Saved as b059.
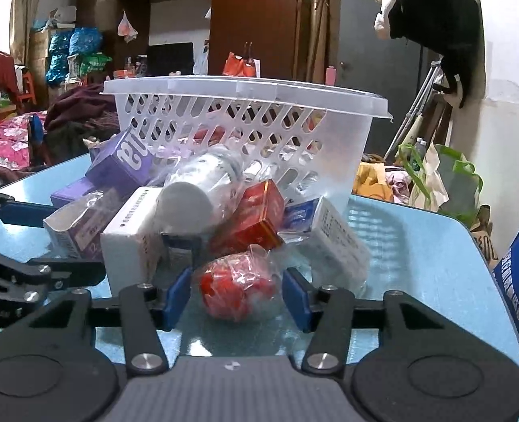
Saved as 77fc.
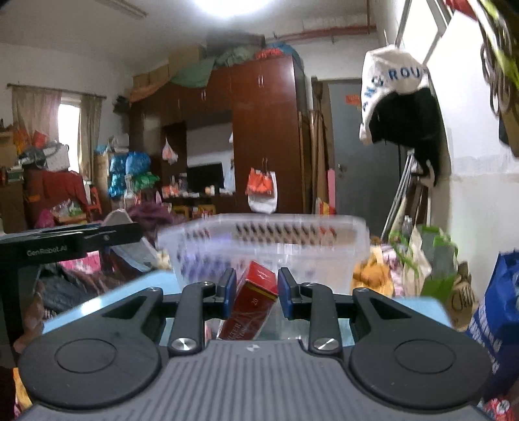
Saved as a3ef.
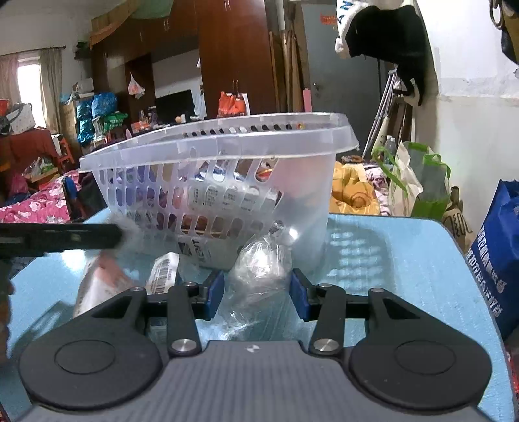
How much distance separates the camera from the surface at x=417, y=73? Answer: 0.86 m
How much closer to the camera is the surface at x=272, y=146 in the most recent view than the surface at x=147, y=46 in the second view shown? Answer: 2.70 m
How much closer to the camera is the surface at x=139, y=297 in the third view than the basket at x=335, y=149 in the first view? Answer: 0.14 m
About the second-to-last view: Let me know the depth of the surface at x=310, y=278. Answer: 0.24 m
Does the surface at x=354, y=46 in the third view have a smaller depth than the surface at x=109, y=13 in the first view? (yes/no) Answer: yes
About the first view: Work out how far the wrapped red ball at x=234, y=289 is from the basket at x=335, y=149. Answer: 0.14 m
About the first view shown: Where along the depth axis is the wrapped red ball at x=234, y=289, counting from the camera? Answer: 0.13 m
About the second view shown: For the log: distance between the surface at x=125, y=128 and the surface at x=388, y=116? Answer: 3.99 m
